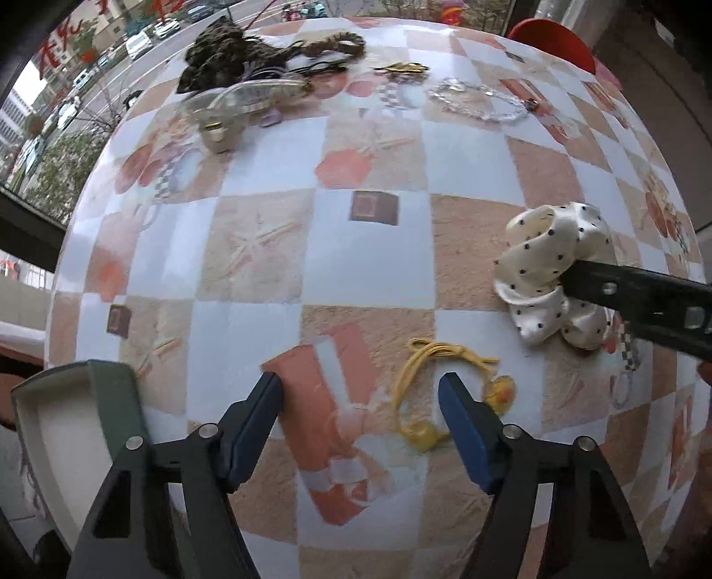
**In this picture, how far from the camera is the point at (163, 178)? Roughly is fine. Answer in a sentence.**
The point at (163, 178) has a depth from the camera of 6 inches.

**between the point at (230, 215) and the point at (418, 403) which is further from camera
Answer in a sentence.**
Ranking the point at (230, 215) and the point at (418, 403) by depth, the farther comes out as the point at (230, 215).

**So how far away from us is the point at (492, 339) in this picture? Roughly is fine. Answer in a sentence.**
Relative to the camera, the point at (492, 339) sits at a depth of 5 inches.

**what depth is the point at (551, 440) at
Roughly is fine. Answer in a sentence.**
The distance from the camera to the point at (551, 440) is 4 inches.

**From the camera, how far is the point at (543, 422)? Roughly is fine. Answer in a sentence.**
The range from the camera to the point at (543, 422) is 5 inches.

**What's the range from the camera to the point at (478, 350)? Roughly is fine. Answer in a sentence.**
Seen from the camera, the point at (478, 350) lies at a depth of 5 inches.

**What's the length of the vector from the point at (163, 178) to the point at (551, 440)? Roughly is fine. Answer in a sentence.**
The distance of the point at (163, 178) from the point at (551, 440) is about 12 inches.

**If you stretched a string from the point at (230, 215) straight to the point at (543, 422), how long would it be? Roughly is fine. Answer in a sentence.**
The point at (230, 215) and the point at (543, 422) are 8 inches apart.

